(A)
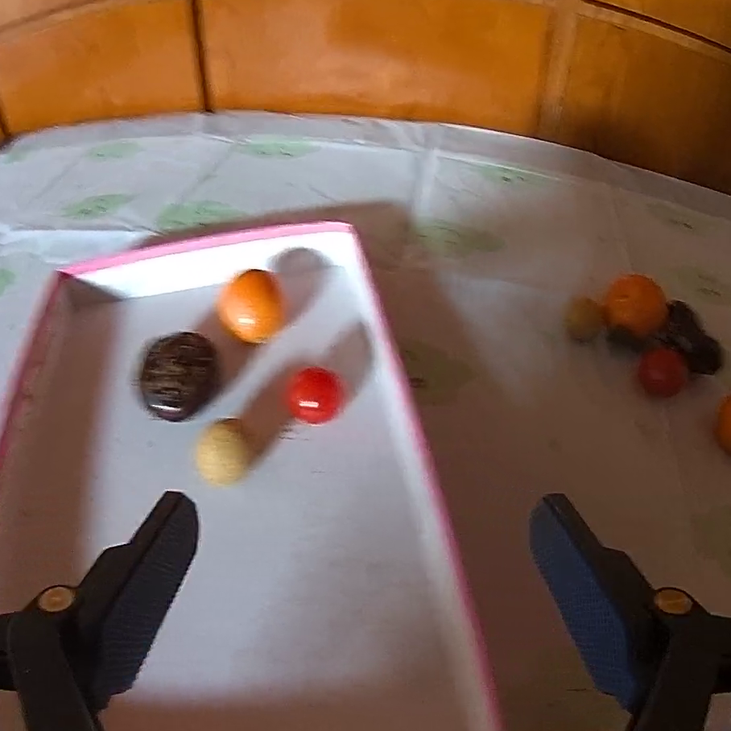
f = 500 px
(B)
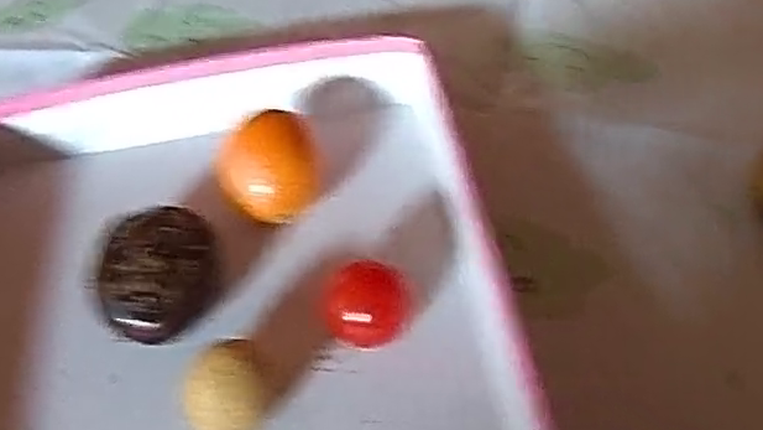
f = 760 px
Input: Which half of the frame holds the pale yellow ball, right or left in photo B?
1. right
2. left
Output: 2.
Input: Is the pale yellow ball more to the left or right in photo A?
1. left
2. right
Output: 1.
